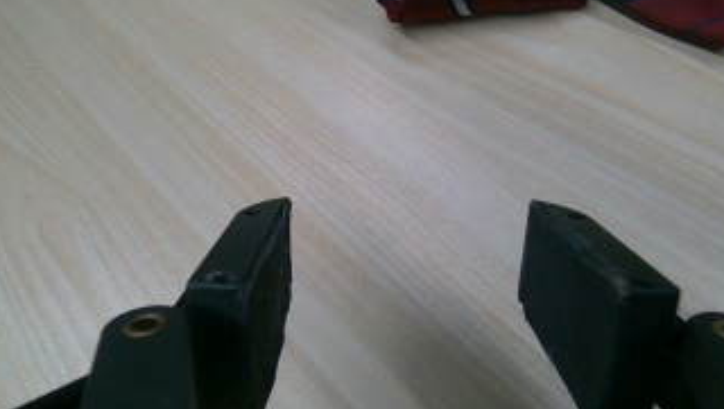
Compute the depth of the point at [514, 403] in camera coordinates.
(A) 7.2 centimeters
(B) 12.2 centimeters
B
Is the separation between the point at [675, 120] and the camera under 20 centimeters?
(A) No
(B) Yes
B
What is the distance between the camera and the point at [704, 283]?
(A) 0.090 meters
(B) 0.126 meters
B
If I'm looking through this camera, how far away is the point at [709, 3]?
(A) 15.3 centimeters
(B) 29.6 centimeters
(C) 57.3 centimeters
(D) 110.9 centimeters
A
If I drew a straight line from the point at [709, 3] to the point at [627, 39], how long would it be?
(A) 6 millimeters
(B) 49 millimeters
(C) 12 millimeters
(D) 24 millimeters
D
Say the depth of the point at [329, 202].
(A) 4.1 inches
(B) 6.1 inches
B
